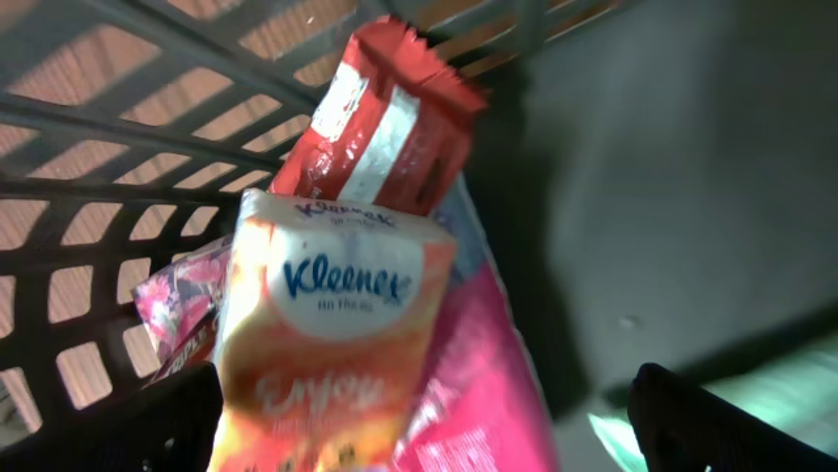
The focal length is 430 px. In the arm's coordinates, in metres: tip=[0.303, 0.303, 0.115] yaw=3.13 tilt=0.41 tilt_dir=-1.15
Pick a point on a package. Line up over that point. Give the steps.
Package: at (342, 264)
Spot straight below the gripper: (429, 358)
Error right in the picture ≈ -0.016 m
Error up in the picture ≈ 0.028 m
Picture right, in the arm's axes = (cos(yaw), sin(yaw)) = (cos(3.13), sin(3.13)) = (-1.000, 0.012)
Picture up, in the arm's axes = (-sin(yaw), cos(yaw)) = (-0.012, -1.000)
Move = error right × picture right + error up × picture up = -0.016 × (-1.000, 0.012) + 0.028 × (-0.012, -1.000) = (0.016, -0.028) m
Target = tip + move = (0.303, 0.303) + (0.016, -0.028) = (0.319, 0.275) m
Length of the move = √(0.016² + (-0.028)²) = 0.032 m
Lined up before moving (within 0.02 m)? 0.032 ≥ 0.02, so no
